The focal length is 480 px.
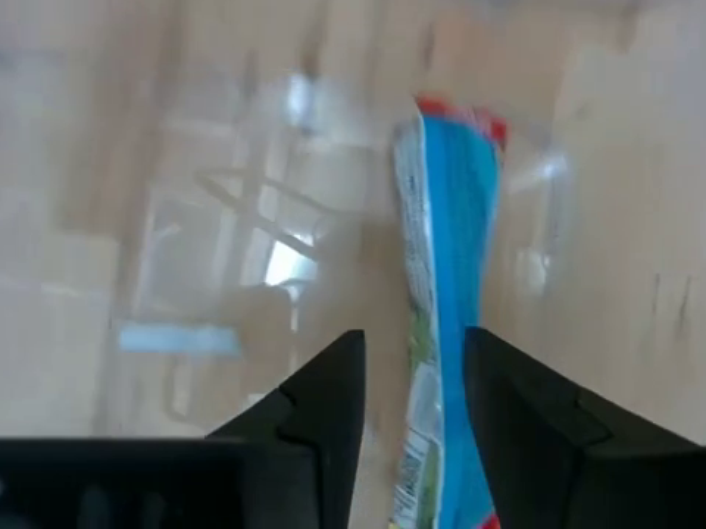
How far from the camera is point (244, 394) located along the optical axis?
160mm

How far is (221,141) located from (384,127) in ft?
0.18

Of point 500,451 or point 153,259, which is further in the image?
point 153,259

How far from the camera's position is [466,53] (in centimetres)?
15.7

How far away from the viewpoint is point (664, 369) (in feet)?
0.51

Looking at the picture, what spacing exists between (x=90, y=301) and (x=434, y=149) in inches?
4.86

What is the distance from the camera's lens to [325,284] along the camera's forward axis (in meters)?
0.16

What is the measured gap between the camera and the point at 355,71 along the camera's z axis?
159mm

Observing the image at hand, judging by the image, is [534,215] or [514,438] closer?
[514,438]

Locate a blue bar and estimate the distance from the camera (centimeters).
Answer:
(443, 250), 12.8 centimeters

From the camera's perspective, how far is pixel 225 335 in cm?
16.1

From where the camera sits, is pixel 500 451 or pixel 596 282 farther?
pixel 596 282

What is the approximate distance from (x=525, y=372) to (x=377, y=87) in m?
0.11

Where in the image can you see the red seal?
(431,106)

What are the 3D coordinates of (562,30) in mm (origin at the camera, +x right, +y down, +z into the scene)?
(70, -79, 156)

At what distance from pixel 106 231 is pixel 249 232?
48 millimetres

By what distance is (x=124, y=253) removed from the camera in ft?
0.53

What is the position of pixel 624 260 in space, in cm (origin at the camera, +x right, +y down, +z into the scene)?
(9.1, -0.1, 15.5)

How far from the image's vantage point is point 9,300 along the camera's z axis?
16.4cm
